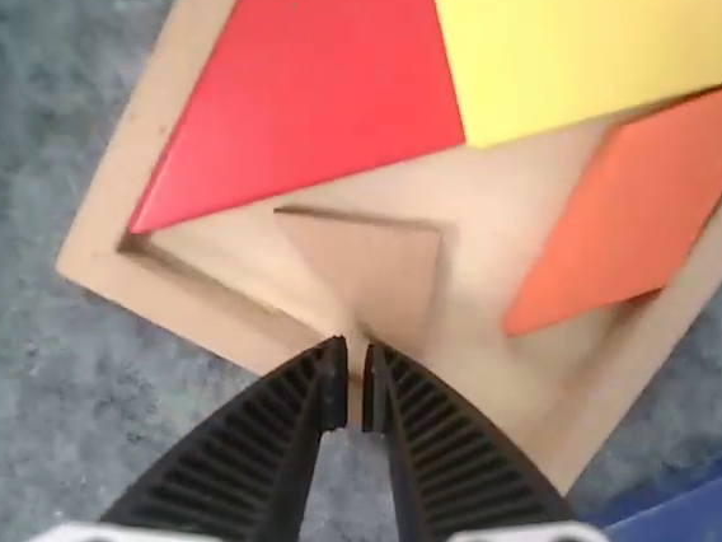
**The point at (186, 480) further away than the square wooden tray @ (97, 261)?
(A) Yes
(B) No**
B

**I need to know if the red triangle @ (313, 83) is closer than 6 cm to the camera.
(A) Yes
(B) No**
B

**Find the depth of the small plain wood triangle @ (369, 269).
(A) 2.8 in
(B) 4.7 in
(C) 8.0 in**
B

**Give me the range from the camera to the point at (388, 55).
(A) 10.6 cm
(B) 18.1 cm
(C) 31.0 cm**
A

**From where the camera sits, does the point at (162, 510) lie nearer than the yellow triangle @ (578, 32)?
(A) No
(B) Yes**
B

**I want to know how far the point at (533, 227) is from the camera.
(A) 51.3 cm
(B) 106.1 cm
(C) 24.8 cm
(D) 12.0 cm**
D

